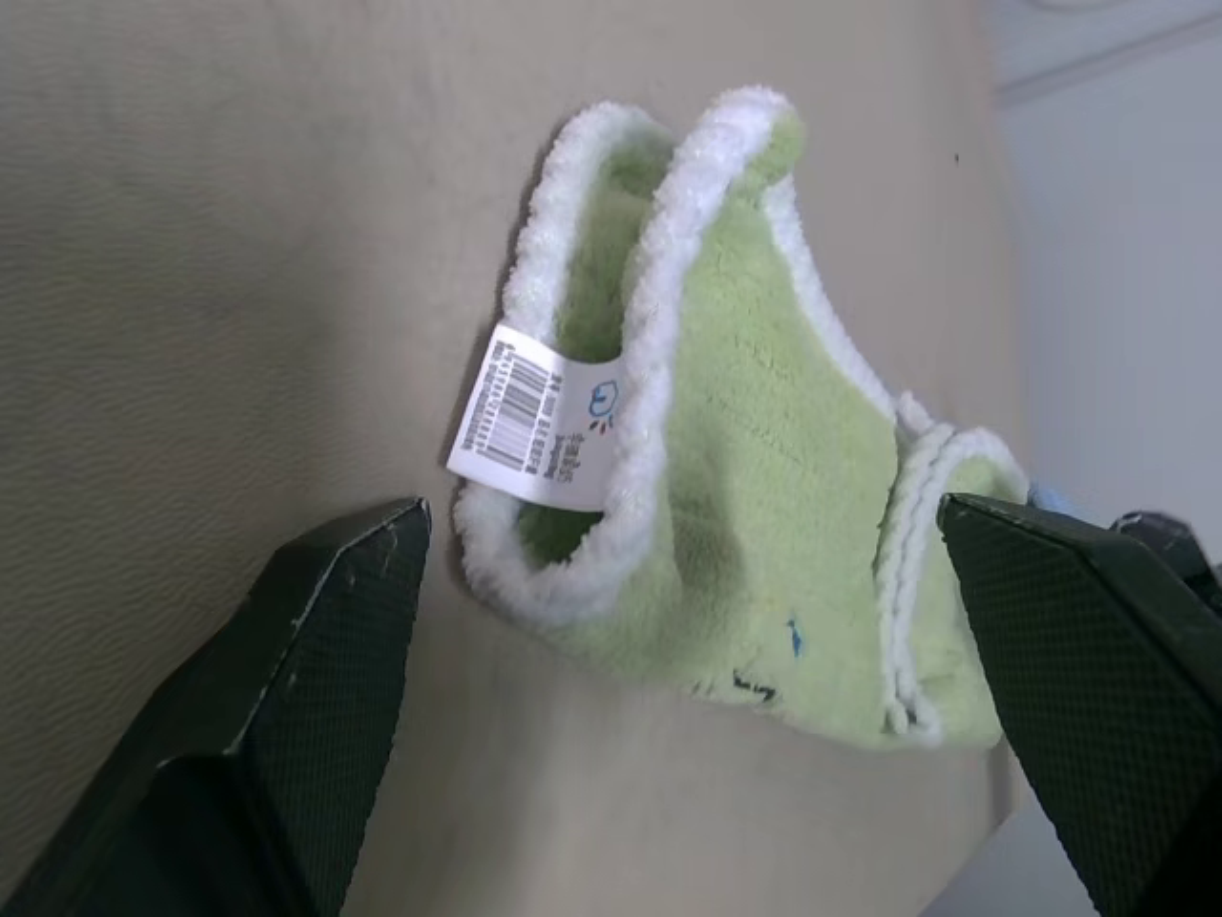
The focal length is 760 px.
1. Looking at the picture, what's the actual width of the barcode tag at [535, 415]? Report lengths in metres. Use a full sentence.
Measured across, the barcode tag at [535, 415] comes to 0.022 m.
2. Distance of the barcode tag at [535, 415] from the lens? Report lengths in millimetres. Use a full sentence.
The distance from the camera to the barcode tag at [535, 415] is 113 mm.
